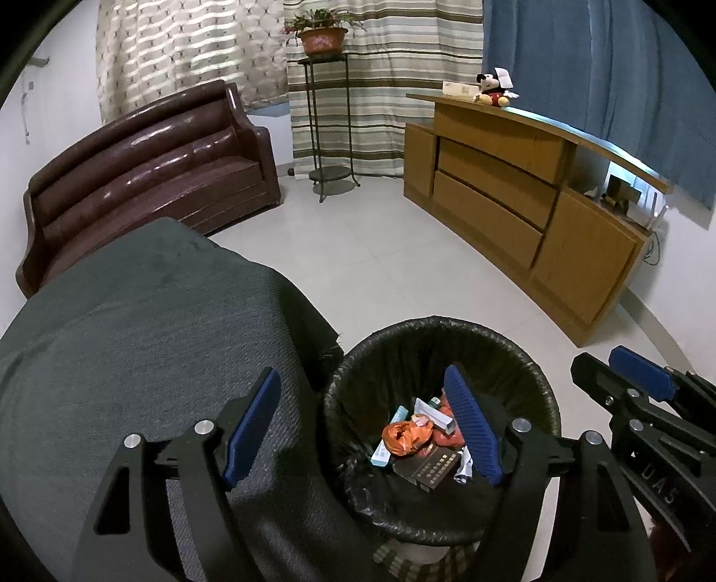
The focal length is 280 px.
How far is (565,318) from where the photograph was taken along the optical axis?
824 mm

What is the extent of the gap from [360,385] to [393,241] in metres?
1.107

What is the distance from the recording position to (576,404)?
0.641 metres

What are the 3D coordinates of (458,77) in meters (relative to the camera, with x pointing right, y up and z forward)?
(0.606, 1.411, 1.224)

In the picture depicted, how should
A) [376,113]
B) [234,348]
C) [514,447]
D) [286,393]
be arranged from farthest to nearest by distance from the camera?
[376,113] → [234,348] → [286,393] → [514,447]

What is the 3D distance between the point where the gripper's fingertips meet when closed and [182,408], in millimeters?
118

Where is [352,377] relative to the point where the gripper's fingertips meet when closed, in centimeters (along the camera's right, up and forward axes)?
(-0.9, -4.2, 14.2)

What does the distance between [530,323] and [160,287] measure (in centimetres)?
108.4

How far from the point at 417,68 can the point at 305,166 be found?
112.3 centimetres

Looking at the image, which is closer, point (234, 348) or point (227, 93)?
point (234, 348)

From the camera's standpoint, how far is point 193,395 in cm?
14.4

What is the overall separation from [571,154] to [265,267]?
0.921 m

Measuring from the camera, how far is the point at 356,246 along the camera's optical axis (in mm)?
1290

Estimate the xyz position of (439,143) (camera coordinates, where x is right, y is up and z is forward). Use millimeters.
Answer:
(380, 774, 1147)

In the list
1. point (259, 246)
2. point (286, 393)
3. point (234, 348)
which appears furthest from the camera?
point (259, 246)

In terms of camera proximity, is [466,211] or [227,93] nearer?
[466,211]

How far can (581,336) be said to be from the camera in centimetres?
76.9

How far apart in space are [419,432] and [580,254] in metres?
0.813

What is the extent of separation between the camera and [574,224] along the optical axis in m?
0.661

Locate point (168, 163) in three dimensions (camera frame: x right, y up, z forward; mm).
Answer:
(-1294, 924, 1324)

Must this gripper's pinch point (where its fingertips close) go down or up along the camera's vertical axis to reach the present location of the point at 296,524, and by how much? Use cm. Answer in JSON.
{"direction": "down", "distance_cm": 7.1}

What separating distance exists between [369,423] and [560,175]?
900 mm

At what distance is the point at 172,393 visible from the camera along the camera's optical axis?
0.143 m

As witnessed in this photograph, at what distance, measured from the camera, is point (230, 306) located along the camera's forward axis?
0.656 ft

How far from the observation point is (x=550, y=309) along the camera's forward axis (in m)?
0.895

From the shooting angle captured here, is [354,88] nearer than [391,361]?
No

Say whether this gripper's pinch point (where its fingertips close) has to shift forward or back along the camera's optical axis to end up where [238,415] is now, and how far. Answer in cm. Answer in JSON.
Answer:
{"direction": "back", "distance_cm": 5.1}
